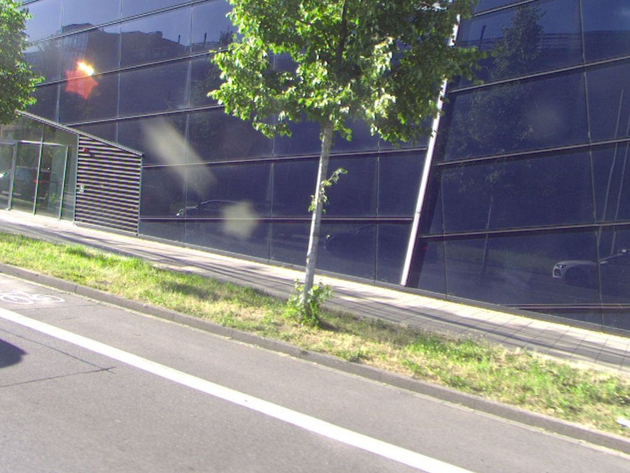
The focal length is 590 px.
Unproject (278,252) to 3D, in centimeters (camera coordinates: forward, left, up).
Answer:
(1350, 84, -34)

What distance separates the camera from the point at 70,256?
36.8 feet

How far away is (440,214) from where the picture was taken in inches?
455

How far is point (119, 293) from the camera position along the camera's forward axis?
840 centimetres

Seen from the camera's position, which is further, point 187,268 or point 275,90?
point 187,268

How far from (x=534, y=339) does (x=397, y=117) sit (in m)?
3.73

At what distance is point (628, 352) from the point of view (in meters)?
8.61

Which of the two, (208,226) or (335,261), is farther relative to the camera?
(208,226)

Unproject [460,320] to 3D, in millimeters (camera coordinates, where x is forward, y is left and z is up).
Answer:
(9441, -2331, -1298)

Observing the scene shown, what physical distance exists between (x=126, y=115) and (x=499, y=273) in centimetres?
1087

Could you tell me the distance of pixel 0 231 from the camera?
13.3m

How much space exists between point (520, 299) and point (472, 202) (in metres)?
1.93

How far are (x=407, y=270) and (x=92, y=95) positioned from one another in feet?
35.4

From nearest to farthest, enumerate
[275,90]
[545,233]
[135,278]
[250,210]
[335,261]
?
1. [275,90]
2. [135,278]
3. [545,233]
4. [335,261]
5. [250,210]

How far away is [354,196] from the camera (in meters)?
12.5

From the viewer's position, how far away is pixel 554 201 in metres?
10.5

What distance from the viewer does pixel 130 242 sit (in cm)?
1467

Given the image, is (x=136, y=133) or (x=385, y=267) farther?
(x=136, y=133)

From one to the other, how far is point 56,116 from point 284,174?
8712mm

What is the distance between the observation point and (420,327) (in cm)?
854

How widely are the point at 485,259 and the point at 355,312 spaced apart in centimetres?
332

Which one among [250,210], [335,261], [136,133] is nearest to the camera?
[335,261]

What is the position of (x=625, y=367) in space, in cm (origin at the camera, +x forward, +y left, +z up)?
(762, -399, -162)
